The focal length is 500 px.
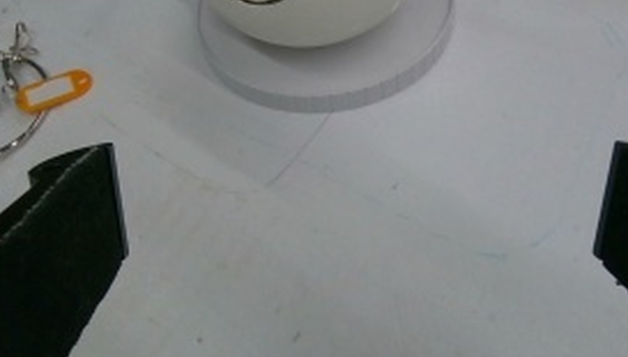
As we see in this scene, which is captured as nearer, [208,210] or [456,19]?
[208,210]

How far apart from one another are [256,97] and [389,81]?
0.078m

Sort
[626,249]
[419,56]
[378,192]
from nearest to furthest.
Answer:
[626,249] < [378,192] < [419,56]

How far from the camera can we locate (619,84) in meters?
0.276

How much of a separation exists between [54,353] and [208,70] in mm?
264

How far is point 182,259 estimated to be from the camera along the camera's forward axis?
25.3 cm

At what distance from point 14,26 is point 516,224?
1.202ft

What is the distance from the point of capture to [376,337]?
0.738 feet

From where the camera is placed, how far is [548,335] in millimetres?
218

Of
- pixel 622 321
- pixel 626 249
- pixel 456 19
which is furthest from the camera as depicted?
pixel 456 19

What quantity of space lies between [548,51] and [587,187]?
91 mm

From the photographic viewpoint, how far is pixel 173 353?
23.1 centimetres

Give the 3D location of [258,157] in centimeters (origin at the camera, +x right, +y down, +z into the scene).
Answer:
(-3.1, -1.2, 27.8)

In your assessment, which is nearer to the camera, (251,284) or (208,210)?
(251,284)

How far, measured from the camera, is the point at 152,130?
0.296 meters

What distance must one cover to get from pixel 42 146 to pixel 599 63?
1.091ft

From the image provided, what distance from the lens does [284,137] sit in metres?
0.283

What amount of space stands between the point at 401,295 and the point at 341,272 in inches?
1.15

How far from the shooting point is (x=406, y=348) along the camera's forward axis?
0.221m

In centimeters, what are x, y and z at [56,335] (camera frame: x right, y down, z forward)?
(-3.6, 2.2, 7.1)

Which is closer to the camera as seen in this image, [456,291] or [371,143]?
[456,291]

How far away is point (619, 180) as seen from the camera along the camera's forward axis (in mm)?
88

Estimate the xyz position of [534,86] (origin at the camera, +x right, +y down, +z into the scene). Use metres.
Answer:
(0.125, -0.052, 0.281)
